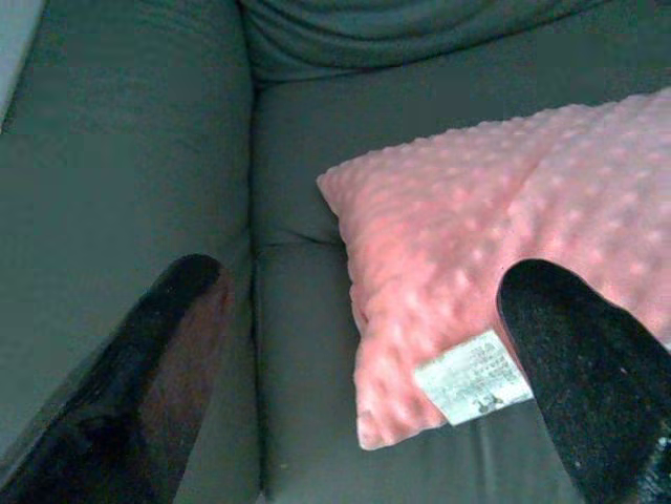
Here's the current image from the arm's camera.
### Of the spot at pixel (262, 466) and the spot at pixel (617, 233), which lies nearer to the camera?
spot at pixel (617, 233)

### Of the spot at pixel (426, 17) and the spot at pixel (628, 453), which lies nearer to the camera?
spot at pixel (628, 453)

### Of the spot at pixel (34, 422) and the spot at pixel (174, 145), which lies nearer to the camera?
spot at pixel (34, 422)

